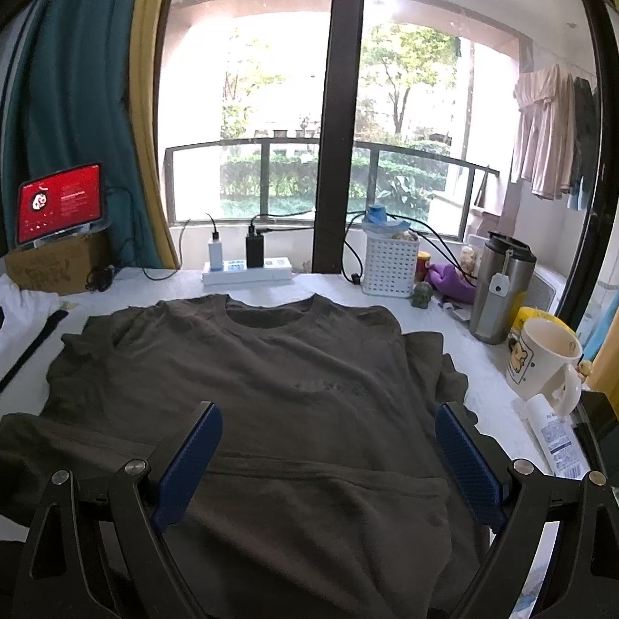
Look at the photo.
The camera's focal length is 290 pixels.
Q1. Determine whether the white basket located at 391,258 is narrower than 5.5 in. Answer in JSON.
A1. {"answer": true}

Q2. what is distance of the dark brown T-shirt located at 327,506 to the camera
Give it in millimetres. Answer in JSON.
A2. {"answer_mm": 204}

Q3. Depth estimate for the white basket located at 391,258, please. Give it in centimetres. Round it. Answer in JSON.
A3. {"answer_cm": 51}

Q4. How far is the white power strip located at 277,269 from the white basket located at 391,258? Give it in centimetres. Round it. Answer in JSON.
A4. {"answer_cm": 23}

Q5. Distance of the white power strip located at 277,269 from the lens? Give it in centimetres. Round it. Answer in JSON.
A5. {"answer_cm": 59}

